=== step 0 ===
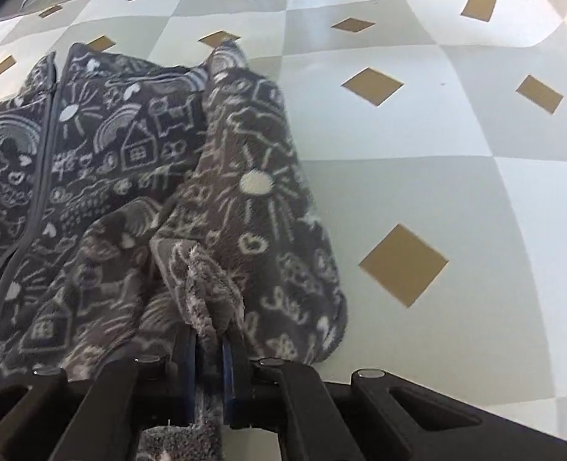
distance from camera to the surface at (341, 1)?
60.6cm.
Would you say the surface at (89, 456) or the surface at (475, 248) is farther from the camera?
The surface at (475, 248).
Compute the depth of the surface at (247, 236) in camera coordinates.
21.8cm.
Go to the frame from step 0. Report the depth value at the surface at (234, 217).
22.5cm.
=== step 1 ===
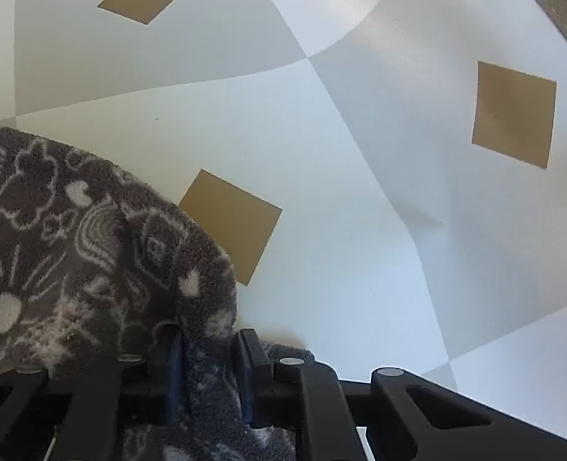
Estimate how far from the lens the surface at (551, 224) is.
19.6cm.
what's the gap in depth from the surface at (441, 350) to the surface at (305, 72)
5.3cm.
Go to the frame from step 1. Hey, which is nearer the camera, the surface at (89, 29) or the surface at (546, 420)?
The surface at (546, 420).
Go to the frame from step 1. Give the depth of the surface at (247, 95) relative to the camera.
24.5cm.
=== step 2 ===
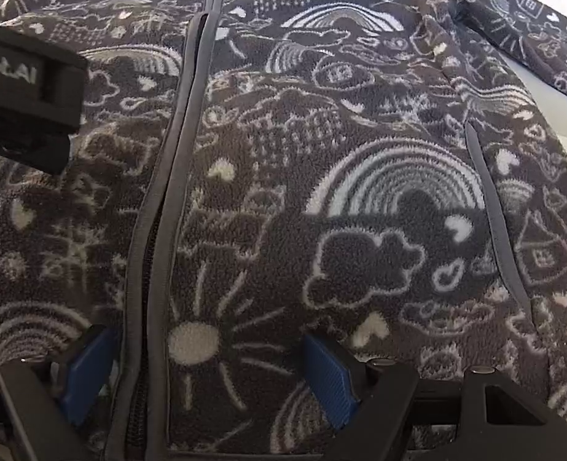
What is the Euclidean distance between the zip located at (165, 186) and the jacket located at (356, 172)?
7.4cm.
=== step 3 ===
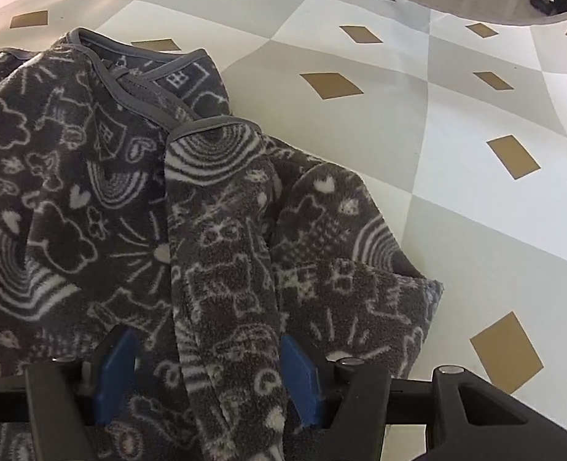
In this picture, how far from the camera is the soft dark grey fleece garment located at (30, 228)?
19.1cm.
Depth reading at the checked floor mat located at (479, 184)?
33.0cm.
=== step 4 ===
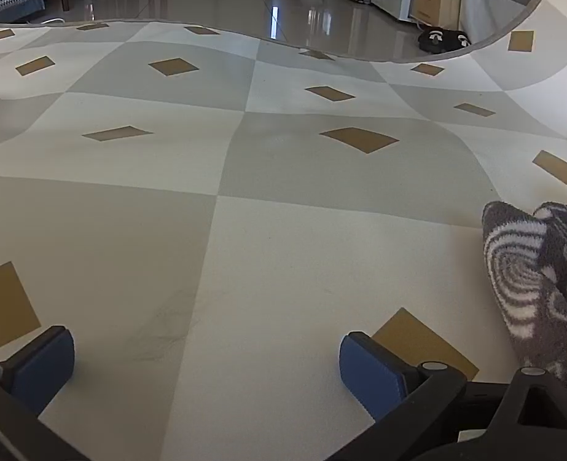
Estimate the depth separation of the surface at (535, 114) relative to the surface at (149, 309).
32.5cm.
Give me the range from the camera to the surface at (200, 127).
32.2cm.
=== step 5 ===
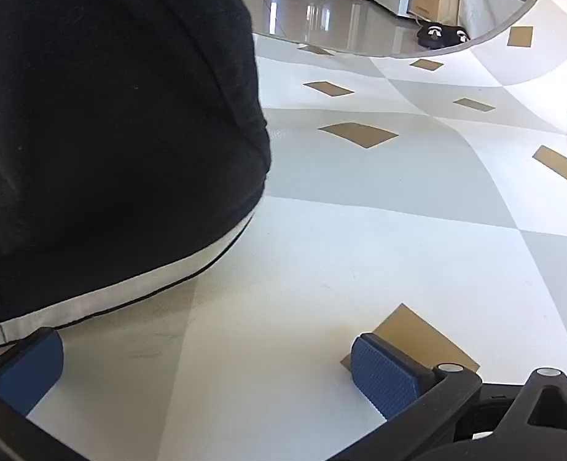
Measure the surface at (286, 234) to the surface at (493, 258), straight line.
10.5cm.
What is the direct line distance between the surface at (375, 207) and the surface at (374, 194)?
1.3cm.
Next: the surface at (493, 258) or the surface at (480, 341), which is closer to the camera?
The surface at (480, 341).
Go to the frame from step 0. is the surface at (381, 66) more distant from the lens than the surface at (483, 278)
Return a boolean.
True
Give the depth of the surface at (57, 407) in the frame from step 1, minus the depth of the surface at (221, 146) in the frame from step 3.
-18.0cm.
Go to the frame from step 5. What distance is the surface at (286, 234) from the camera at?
20.8cm.
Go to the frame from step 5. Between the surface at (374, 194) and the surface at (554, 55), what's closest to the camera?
The surface at (374, 194).
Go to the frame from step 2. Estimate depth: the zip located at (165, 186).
17.4cm.
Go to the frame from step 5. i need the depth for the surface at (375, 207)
23.2cm.
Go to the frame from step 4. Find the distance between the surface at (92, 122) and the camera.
33.1cm.
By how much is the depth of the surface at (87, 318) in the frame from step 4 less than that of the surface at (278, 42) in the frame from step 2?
8.2cm.
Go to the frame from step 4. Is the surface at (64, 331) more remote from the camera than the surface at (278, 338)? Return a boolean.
False
